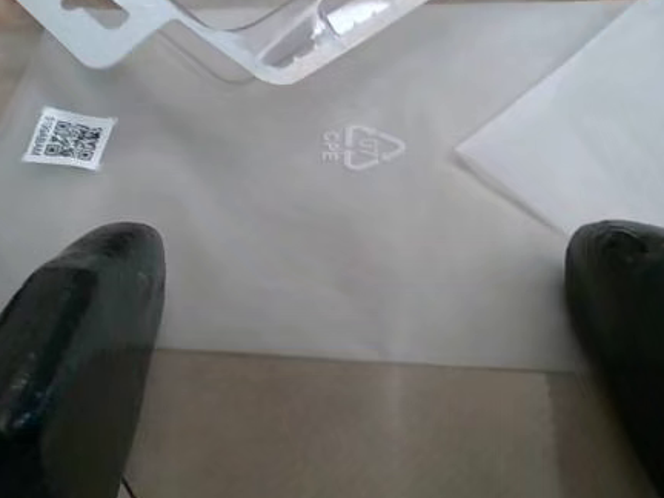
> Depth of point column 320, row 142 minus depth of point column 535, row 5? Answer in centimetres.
-2.2
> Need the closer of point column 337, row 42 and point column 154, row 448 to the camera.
point column 154, row 448
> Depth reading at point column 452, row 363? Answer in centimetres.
9.3
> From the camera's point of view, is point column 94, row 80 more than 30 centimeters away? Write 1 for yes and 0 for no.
0
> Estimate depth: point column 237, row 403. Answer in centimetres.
9.1
